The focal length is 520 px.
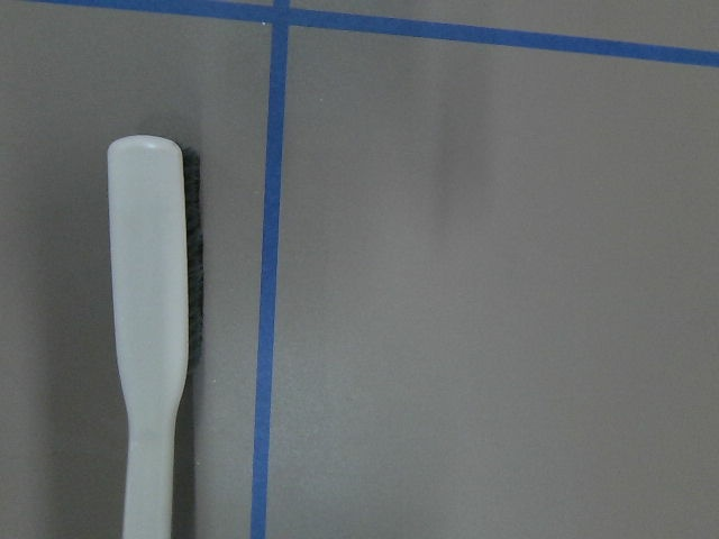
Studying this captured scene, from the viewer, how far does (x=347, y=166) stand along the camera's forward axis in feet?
1.079

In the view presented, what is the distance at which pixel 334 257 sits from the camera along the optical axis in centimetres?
33.4

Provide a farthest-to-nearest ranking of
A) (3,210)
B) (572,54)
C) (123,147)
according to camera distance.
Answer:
(572,54) > (3,210) > (123,147)

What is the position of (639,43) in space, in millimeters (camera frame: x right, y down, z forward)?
(182, -147, 338)

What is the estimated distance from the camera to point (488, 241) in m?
0.342

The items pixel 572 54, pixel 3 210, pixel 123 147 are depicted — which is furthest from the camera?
pixel 572 54

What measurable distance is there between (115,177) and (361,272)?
153 mm

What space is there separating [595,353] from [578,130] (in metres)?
0.150

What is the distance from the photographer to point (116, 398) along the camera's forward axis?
1.082 ft

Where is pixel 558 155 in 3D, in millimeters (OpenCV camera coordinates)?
(130, -74, 340)

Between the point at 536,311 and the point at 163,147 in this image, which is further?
the point at 536,311

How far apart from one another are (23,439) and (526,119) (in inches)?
14.97

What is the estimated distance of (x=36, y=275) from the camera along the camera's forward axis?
0.318 m

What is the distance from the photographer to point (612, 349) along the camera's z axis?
14.06 inches

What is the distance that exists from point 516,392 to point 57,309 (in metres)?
0.301

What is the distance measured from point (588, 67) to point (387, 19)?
0.134m

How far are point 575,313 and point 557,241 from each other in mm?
51

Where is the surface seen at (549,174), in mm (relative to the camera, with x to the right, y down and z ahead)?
(124, -61, 341)

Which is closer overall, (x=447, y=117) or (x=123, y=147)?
(x=123, y=147)

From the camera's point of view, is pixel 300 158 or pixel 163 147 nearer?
pixel 163 147

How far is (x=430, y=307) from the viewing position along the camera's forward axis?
343 mm

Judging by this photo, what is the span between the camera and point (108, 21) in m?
0.308

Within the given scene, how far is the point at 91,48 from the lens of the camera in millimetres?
308
